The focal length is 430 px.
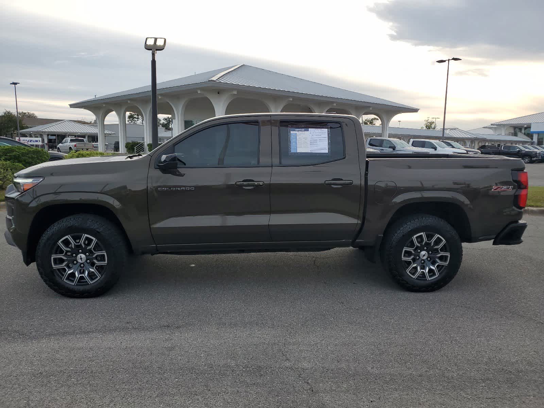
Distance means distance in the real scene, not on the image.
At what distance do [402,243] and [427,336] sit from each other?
1213mm

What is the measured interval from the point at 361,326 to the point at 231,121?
2.50 meters

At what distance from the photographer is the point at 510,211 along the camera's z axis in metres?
4.88

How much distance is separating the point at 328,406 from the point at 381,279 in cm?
281

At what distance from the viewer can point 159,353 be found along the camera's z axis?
340cm

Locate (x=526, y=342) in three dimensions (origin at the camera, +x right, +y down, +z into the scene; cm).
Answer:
(214, 116, 363)

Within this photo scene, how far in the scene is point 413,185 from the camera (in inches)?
185

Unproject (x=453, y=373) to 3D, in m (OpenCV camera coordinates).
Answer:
(1.32, 1.23, 3.15)

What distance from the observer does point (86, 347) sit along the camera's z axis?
3.48 meters

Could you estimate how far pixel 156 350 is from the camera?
3.45 m

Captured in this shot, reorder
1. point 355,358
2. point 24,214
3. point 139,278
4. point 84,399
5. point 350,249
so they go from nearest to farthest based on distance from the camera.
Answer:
point 84,399, point 355,358, point 24,214, point 139,278, point 350,249

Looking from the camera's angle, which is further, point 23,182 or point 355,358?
point 23,182

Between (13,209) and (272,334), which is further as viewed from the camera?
(13,209)

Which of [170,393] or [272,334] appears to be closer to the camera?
[170,393]

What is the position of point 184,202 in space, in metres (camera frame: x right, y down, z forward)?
(-0.91, -0.02, 4.52)

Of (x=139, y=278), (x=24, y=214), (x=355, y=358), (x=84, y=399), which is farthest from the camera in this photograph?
(x=139, y=278)

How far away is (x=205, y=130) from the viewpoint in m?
4.68

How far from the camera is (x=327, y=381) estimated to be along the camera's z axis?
3.01m

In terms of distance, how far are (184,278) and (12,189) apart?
6.95ft

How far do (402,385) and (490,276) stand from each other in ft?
10.2

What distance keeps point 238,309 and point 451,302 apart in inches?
87.9

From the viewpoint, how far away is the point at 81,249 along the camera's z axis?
4.51 meters

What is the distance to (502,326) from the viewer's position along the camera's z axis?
13.0 ft
